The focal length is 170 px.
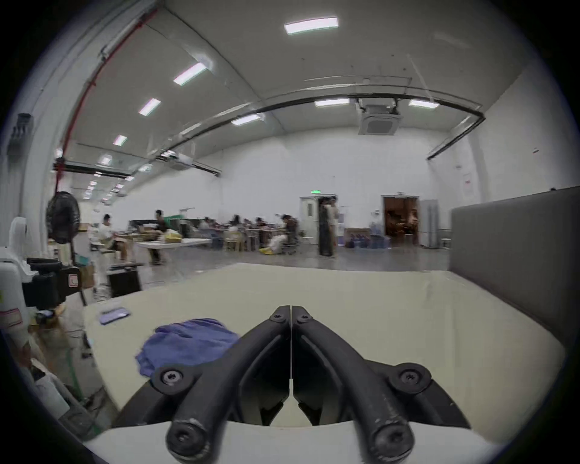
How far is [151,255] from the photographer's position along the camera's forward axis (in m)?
3.30

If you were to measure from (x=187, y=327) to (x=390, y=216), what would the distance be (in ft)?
25.37

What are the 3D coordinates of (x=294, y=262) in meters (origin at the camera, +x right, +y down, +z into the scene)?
(0.108, 0.732, 4.106)

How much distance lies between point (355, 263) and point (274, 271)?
3028 millimetres

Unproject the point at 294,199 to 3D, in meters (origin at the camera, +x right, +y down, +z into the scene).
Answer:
(0.212, -1.447, 7.536)

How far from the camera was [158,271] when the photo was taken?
2.88 metres

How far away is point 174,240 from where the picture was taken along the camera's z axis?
3.767ft

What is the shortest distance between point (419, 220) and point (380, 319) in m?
7.02

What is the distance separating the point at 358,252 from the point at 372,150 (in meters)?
4.49

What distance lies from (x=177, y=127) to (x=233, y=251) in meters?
5.87

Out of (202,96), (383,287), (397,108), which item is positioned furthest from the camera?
(202,96)

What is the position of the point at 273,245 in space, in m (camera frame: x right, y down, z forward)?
(-0.471, 0.400, 4.999)

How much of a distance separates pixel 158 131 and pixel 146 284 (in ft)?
23.42

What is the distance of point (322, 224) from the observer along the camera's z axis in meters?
4.82

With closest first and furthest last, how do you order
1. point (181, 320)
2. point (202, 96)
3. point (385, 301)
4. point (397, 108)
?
point (181, 320)
point (385, 301)
point (397, 108)
point (202, 96)

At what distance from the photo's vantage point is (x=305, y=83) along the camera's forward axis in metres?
3.95

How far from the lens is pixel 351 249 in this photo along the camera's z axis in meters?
6.05

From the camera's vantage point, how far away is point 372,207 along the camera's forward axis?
645.1 cm

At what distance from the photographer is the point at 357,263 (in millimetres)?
3873

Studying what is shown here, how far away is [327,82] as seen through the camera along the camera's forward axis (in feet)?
12.60

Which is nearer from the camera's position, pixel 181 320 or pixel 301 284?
pixel 181 320

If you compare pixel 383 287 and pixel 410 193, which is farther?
pixel 410 193

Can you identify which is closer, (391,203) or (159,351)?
(159,351)
